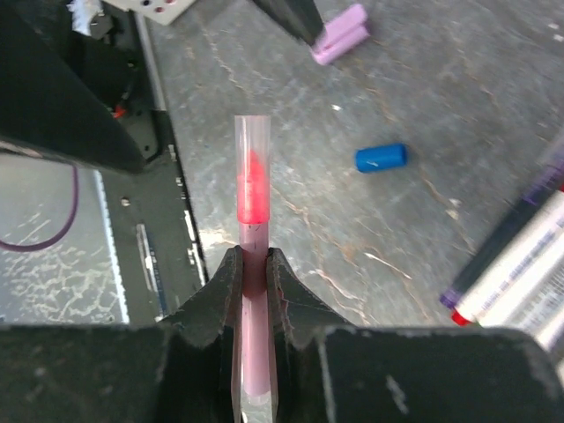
Give me the depth of the slim pink marker pen at (254, 189). A rough figure will do. approx. 13 cm
What is the true 3D distance from the surface at (497, 151) to the slim pink marker pen at (254, 189)? A rough figure will do. approx. 17 cm
Give me the range from the camera to the surface at (348, 257). A rough figure will do. approx. 28 cm
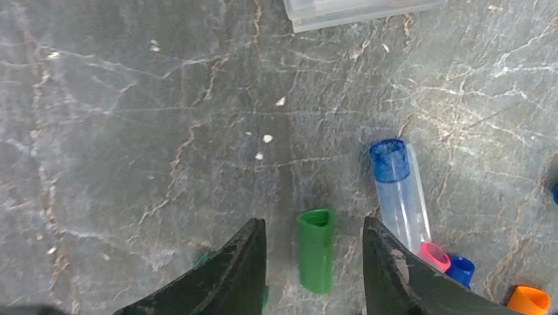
Give me the depth of the green pen cap at (317, 250). A rough figure will do. approx. 15 cm
What is the true 3D distance from the green pen cap at (317, 250) to the surface at (492, 314)? A rough figure will do. approx. 9 cm
Give me the range from the camera to the surface at (273, 113). A rough figure will do. approx. 14 cm
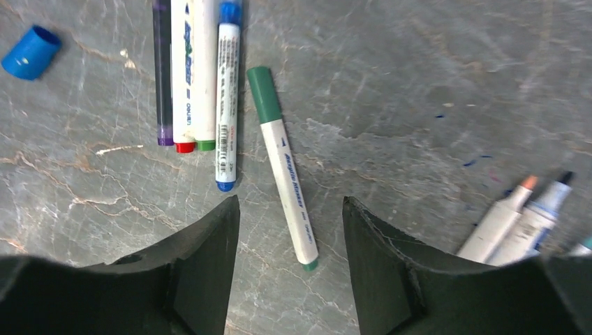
Give me the depth of the green cap at (264, 95). A rough figure will do. approx. 17 cm
What is the true 3D distance from the green cap at (264, 95) to the uncapped white pens at (516, 216)? A rough figure will do. approx. 15 cm
Give me the range from the camera to the uncapped white pens at (516, 216). A rough figure will do. approx. 16 cm
